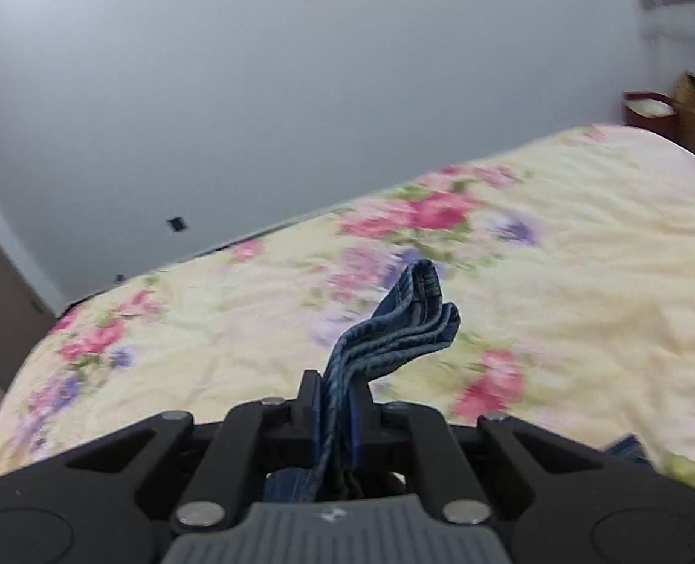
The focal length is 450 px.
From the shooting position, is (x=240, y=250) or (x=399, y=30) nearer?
(x=240, y=250)

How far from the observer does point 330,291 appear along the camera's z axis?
80.5 cm

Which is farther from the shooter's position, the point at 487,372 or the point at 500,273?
the point at 500,273

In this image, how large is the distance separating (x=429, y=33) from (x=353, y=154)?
65.8 centimetres

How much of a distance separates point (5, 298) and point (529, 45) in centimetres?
329.6

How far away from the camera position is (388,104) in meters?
1.856

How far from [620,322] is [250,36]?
1.814 meters

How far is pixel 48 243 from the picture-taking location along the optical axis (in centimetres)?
256.4

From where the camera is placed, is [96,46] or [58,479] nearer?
[58,479]

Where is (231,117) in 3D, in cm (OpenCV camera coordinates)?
(-53.2, -76.0, 195.0)

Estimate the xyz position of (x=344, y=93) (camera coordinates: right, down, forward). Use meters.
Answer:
(-0.011, -0.816, 1.844)

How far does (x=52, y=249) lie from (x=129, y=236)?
715 mm

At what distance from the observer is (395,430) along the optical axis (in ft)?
0.309

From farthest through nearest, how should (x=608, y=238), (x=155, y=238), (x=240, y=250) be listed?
1. (x=155, y=238)
2. (x=240, y=250)
3. (x=608, y=238)

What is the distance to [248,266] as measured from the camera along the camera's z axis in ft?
3.285

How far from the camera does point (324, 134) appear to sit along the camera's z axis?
77.42 inches

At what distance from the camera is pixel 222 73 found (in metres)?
1.822

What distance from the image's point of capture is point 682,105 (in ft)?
4.719

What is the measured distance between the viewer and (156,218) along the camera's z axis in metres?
2.353

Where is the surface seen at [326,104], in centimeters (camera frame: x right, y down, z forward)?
(-9.1, -77.8, 187.9)

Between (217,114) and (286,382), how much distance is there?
1659mm

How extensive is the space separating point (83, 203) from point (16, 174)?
1.896ft

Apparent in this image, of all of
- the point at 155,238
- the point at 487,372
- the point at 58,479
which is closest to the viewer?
the point at 58,479
